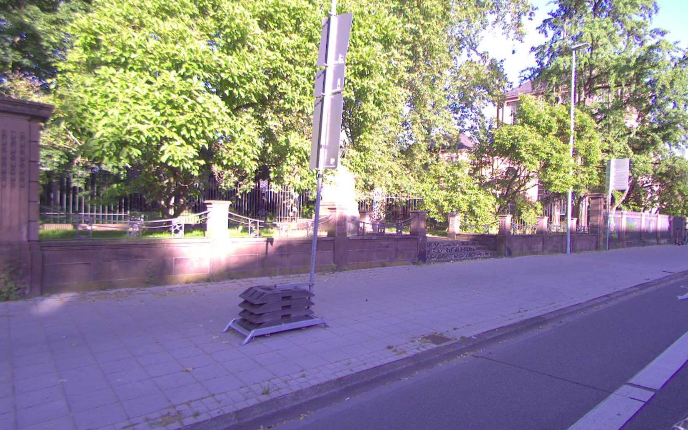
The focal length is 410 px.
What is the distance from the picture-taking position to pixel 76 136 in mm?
6240

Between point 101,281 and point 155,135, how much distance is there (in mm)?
2602

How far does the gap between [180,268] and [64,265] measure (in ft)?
5.67

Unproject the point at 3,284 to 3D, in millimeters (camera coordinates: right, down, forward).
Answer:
(-4716, 937, 5860)

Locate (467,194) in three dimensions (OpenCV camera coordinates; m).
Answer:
(5.69, -0.92, 18.95)

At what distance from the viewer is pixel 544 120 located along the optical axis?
18.1m

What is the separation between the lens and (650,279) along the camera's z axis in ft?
33.8

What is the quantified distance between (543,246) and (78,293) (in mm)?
15835

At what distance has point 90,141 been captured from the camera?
5.74 meters

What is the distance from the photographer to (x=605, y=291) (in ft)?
27.3

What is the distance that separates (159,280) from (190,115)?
9.92 feet

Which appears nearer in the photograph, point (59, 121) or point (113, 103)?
point (113, 103)

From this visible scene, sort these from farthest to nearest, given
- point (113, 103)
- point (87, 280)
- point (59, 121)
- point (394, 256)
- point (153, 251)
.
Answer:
point (394, 256) → point (153, 251) → point (87, 280) → point (59, 121) → point (113, 103)

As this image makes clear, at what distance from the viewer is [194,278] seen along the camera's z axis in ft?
25.2

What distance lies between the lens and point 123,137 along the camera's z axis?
5.62 metres

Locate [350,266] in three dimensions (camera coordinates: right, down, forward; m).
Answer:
(0.16, 1.21, 10.08)

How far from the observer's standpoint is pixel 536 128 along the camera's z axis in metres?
17.9

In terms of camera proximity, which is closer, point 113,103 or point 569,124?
point 113,103

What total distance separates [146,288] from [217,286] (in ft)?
3.66

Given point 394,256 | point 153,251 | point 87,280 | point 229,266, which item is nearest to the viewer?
point 87,280

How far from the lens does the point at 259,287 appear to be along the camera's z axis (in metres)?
7.31

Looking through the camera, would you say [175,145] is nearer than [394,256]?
Yes

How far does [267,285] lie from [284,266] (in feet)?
4.47
